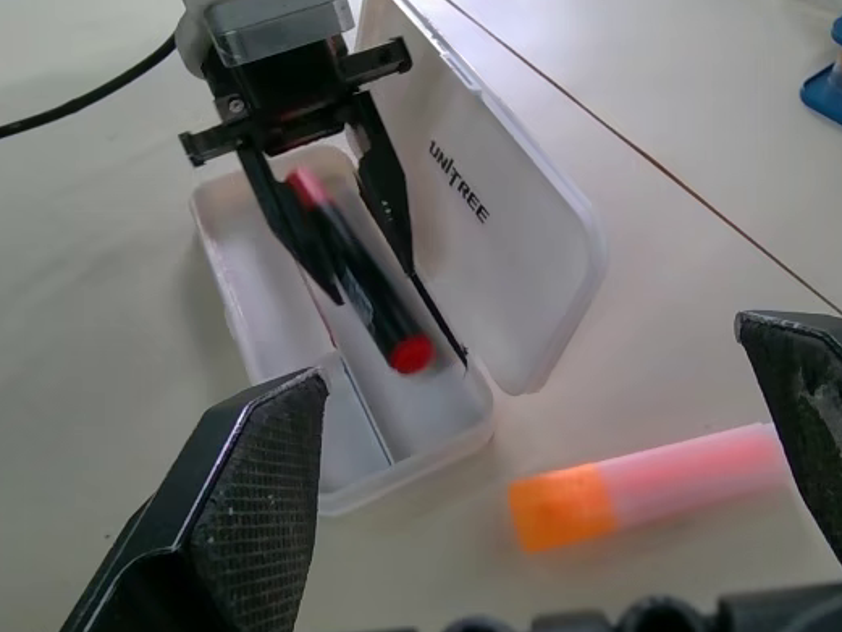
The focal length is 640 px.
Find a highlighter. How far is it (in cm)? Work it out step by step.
Pixel: (590, 501)
Endpoints: (641, 452), (656, 520)
Apparent size = √((656 − 641)² + (520 − 452)²) = 70 px
Physical size ≈ 2.7 cm
Distance = focal length × physical size ÷ apparent size = 640 × 2.7 ÷ 70 = 24.7 cm
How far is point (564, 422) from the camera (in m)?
0.276
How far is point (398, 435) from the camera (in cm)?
26.7
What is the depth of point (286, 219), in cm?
25.1
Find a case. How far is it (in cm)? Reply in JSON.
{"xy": [508, 240], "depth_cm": 25.0}
